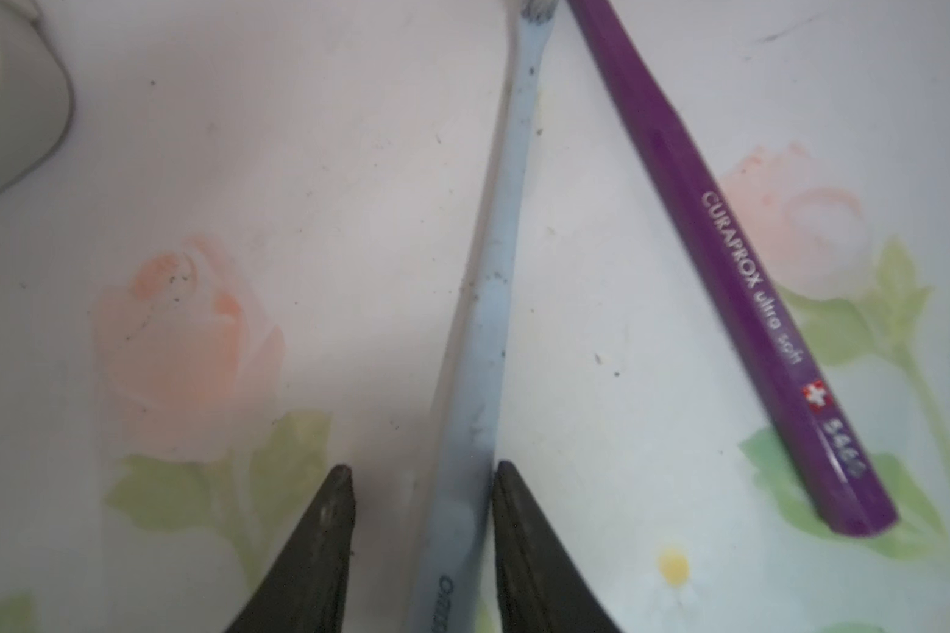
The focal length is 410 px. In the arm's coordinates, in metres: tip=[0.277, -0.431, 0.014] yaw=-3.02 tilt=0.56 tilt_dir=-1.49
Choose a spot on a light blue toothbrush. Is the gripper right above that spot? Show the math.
Light blue toothbrush: pixel (441, 613)
Spot straight below the gripper: (426, 483)
Offset right in the picture ≈ 0.004 m
Offset up in the picture ≈ -0.027 m
Picture right, in the arm's axes = (cos(yaw), sin(yaw)) = (cos(-3.02), sin(-3.02)) = (-0.993, -0.121)
Picture up, in the arm's axes = (-sin(yaw), cos(yaw)) = (0.121, -0.993)
Move = offset right * picture right + offset up * picture up = 0.004 * (-0.993, -0.121) + (-0.027) * (0.121, -0.993) = (-0.007, 0.026) m
New position = tip + move = (0.277, -0.431) + (-0.007, 0.026) = (0.270, -0.405) m
Distance to move = sqrt((-0.007)^2 + 0.026^2) = 0.027 m
Lined up (within 0.02 m)? 0.027 >= 0.02, so no
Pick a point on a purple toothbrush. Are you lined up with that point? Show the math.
Purple toothbrush: pixel (831, 461)
Spot straight below the gripper: (426, 483)
Offset right in the picture ≈ 0.094 m
Offset up in the picture ≈ 0.007 m
Picture right, in the arm's axes = (cos(yaw), sin(yaw)) = (cos(-3.02), sin(-3.02)) = (-0.993, -0.121)
Picture up, in the arm's axes = (-sin(yaw), cos(yaw)) = (0.121, -0.993)
Move = offset right * picture right + offset up * picture up = 0.094 * (-0.993, -0.121) + 0.007 * (0.121, -0.993) = (-0.092, -0.018) m
New position = tip + move = (0.277, -0.431) + (-0.092, -0.018) = (0.185, -0.449) m
Distance to move = sqrt((-0.092)^2 + (-0.018)^2) = 0.094 m
Lined up (within 0.02 m)? 0.094 >= 0.02, so no
